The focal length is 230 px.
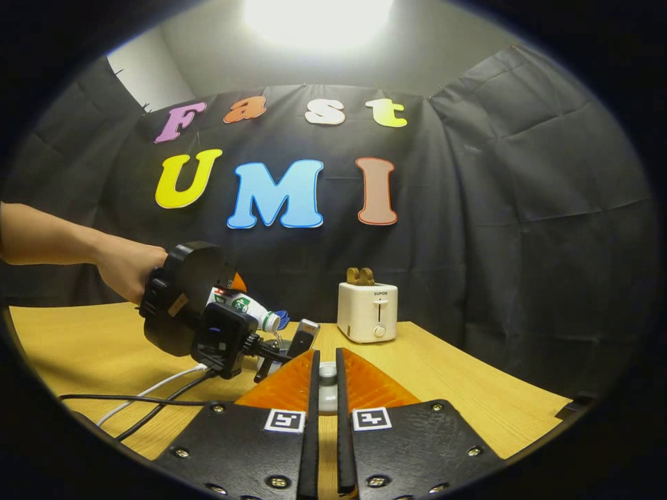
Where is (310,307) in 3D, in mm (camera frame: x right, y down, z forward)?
(-82, 234, 759)

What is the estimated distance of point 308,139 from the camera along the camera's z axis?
2.813ft

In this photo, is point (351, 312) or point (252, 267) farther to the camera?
point (252, 267)

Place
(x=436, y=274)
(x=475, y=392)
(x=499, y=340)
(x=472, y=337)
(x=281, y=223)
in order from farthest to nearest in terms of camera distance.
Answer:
1. (x=281, y=223)
2. (x=436, y=274)
3. (x=472, y=337)
4. (x=499, y=340)
5. (x=475, y=392)

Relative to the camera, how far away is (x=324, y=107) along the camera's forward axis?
0.916 meters

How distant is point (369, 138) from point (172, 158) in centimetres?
96.4

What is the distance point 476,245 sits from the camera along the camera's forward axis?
2.026 feet

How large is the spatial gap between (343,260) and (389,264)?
6.61 inches

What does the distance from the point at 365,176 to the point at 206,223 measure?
0.660 m

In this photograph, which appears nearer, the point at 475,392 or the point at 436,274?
the point at 475,392

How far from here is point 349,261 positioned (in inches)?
30.79

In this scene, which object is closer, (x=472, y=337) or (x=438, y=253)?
(x=472, y=337)

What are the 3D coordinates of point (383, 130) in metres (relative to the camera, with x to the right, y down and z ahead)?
(0.241, -0.630, 0.874)

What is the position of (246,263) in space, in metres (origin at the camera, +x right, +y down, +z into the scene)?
(-0.318, 0.055, 0.761)

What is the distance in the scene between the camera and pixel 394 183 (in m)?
0.819

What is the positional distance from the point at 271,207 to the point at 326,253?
28.1 centimetres

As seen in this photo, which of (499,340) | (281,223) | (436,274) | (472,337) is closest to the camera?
(499,340)

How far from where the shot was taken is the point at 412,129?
0.873m

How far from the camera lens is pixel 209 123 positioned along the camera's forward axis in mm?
869

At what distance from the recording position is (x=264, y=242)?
769 millimetres

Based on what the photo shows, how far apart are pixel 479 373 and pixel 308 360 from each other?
1.179 ft

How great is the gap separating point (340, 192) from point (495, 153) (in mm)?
636

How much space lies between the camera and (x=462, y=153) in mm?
706
